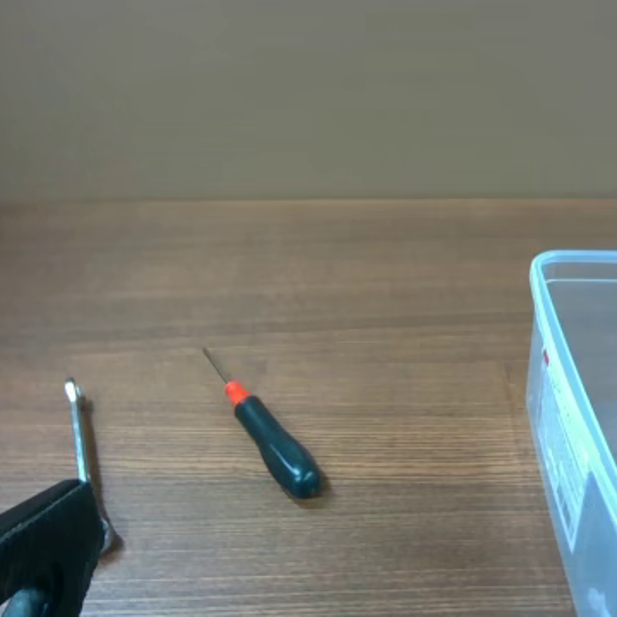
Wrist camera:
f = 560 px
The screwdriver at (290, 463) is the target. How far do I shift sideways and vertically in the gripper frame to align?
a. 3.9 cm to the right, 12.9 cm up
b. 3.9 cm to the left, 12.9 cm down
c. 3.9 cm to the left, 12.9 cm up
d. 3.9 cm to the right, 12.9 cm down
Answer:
b.
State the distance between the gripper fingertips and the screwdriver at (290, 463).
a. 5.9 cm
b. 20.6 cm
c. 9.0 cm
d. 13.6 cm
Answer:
b.
